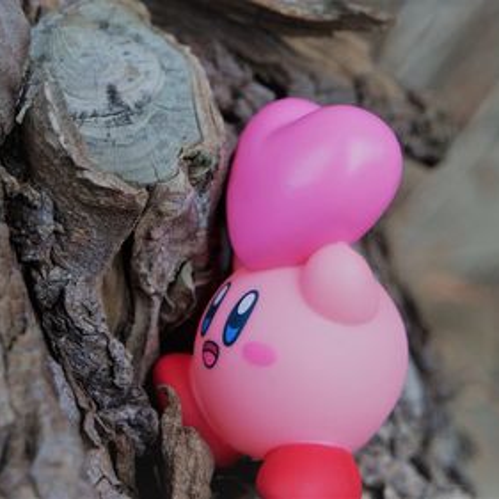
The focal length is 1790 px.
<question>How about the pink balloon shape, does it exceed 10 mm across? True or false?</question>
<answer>True</answer>
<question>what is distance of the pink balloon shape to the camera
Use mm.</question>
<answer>Seen from the camera, the pink balloon shape lies at a depth of 269 mm.</answer>
